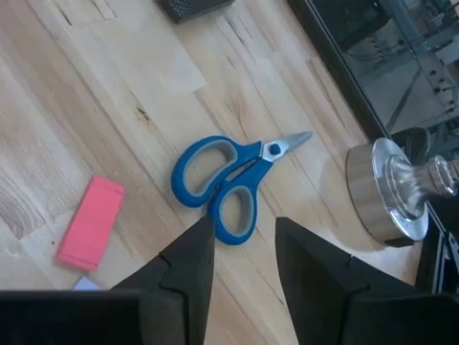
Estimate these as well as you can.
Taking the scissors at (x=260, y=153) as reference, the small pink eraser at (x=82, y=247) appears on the left side in the photo.
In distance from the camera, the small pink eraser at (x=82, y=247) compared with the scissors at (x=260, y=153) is closer.
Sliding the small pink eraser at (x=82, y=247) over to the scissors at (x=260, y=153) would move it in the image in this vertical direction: up.
